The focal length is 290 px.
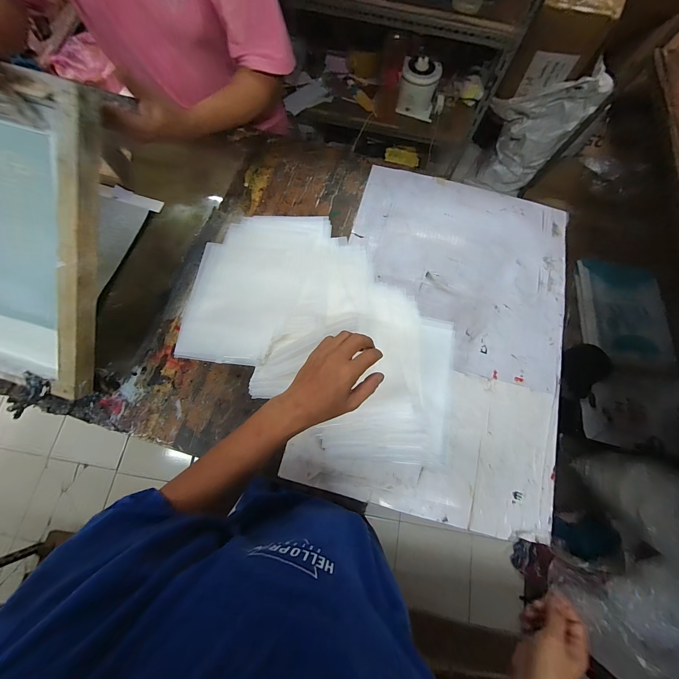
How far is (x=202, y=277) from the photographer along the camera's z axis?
1.998 ft

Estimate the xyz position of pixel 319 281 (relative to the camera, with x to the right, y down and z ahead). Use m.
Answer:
(-0.040, -0.119, 0.596)

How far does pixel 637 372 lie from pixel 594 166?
104.6cm

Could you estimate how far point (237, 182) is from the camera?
2.269 feet

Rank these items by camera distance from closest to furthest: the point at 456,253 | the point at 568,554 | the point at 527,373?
the point at 527,373, the point at 456,253, the point at 568,554

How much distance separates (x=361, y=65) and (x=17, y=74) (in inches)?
57.04

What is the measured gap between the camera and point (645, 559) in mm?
1017

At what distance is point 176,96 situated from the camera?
0.682 meters

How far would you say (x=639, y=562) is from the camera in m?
1.035

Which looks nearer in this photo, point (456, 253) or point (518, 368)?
point (518, 368)

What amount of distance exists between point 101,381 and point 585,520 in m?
1.651

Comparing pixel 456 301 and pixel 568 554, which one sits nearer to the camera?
pixel 456 301

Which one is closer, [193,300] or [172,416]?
[172,416]

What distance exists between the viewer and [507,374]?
0.556 m

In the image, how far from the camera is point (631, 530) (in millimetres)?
1060

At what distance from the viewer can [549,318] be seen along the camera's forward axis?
0.588 m

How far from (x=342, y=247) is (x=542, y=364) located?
46.3 centimetres

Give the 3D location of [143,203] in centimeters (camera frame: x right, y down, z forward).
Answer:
(-49.3, -34.1, 73.3)

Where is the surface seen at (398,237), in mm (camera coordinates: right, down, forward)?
(129, -225, 641)

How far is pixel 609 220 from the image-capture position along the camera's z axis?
1508mm

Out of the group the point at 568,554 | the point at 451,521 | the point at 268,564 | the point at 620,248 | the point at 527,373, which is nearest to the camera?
the point at 268,564

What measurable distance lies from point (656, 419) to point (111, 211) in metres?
2.174

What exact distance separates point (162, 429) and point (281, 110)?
3.029 ft
